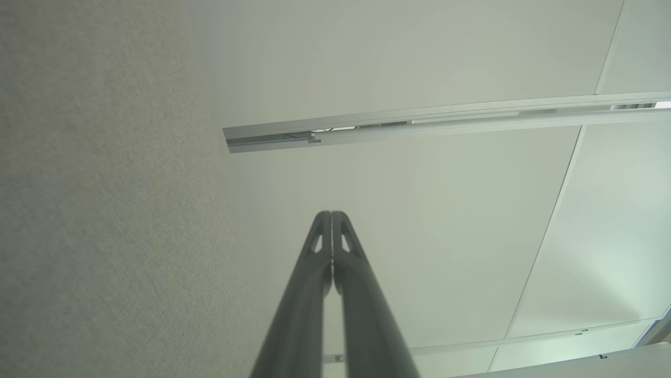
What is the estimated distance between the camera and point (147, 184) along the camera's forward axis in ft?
0.610

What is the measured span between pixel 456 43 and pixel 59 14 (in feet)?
1.883

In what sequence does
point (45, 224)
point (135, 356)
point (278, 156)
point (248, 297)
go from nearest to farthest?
1. point (45, 224)
2. point (135, 356)
3. point (248, 297)
4. point (278, 156)

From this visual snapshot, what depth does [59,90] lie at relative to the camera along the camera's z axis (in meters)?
0.127

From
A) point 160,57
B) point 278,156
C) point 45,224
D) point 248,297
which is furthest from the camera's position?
point 278,156

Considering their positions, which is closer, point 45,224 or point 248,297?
point 45,224

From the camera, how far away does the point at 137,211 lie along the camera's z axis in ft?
0.567

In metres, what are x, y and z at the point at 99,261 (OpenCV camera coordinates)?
(-0.133, 0.044, 0.141)

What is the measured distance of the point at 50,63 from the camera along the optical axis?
122 millimetres

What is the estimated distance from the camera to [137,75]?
0.615 ft

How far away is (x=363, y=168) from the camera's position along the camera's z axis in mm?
638

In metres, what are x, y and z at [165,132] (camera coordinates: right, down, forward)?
(-0.143, -0.043, 0.215)

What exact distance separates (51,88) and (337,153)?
53.0 centimetres

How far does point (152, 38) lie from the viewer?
21.2 cm

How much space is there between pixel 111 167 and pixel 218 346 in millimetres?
206

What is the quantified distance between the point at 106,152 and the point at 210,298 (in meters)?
0.168

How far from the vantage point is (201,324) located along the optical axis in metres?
0.233

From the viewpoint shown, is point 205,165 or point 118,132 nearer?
point 118,132

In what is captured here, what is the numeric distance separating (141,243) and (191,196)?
0.248 ft

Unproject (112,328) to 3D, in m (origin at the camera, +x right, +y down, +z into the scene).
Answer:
(-0.130, 0.085, 0.145)

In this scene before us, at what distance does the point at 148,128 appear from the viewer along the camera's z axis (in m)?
0.195

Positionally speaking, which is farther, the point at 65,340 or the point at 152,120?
the point at 152,120

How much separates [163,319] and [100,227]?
0.086 m
